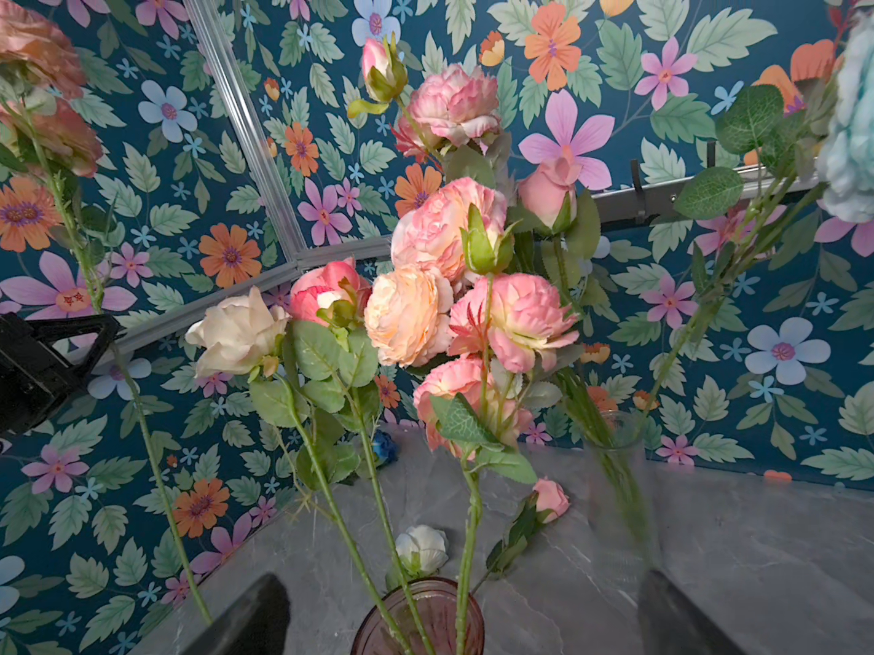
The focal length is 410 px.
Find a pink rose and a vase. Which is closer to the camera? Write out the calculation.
Pink rose: pixel (412, 298), depth ≈ 27.5 cm
Vase: pixel (621, 480), depth ≈ 45.6 cm
Compare the depths: 27.5 < 45.6
Answer: pink rose
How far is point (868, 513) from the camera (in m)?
0.511
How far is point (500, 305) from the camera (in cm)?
22.9
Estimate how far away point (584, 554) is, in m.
0.565
